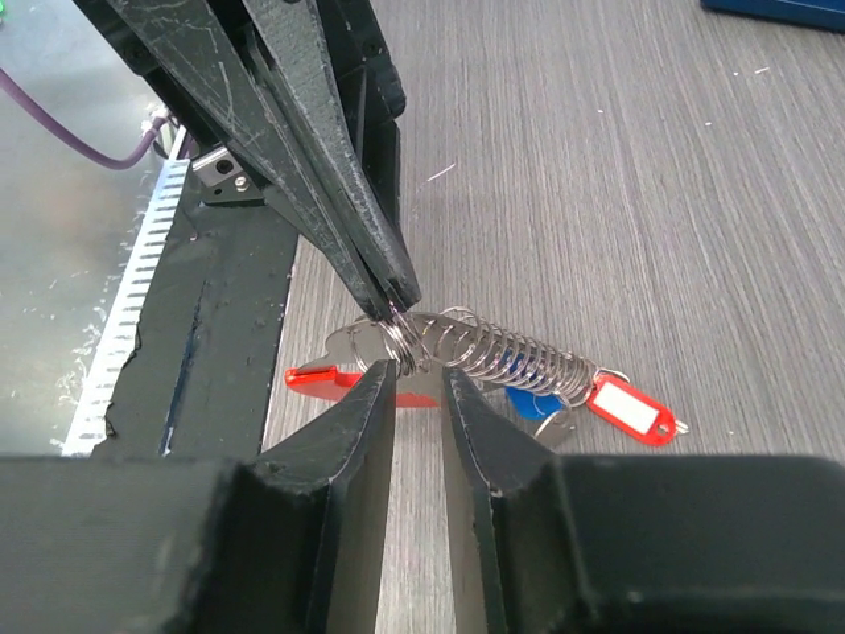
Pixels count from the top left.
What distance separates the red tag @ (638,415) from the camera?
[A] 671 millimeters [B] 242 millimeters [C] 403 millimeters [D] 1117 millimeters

B

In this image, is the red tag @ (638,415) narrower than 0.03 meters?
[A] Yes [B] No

A

